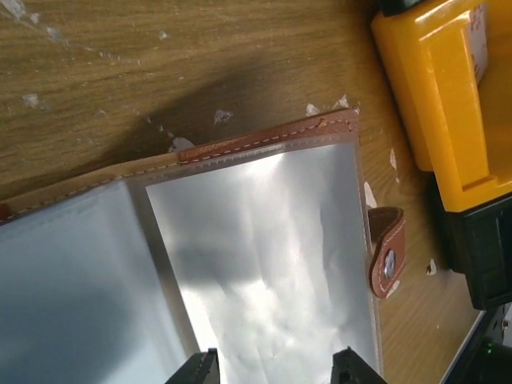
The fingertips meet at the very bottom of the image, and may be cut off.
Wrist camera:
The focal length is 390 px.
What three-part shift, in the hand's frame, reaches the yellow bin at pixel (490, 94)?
Right by 144 mm, up by 47 mm and forward by 199 mm
